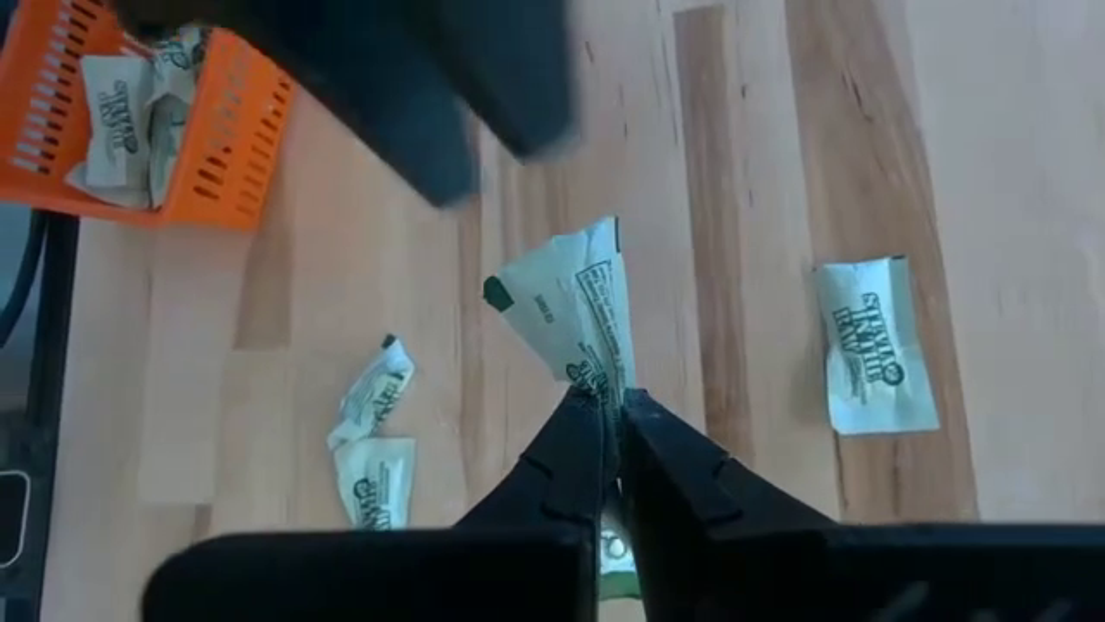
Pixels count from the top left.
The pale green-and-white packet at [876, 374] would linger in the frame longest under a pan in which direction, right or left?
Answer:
Right.
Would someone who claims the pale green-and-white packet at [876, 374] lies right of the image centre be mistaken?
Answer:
No.
